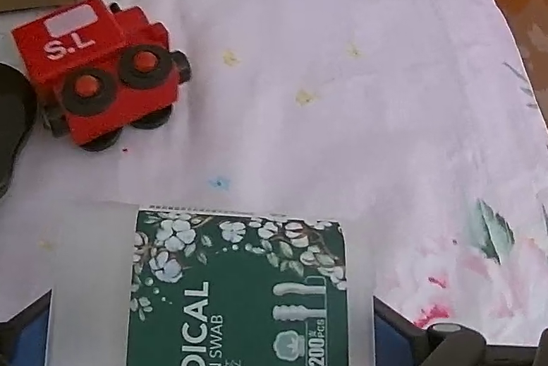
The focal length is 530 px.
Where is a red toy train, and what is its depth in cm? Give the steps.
Pixel: (101, 66)
Edge pixels: (40, 96), (167, 44)
Apparent size = sqrt((167 - 40)^2 + (96 - 44)^2) = 137 px
True size ≈ 4.7 cm
Distance from the camera = focal length * true size / apparent size = 530 * 4.7 / 137 = 18.2 cm
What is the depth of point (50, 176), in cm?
18.0
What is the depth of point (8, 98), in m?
0.177
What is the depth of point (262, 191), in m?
0.184
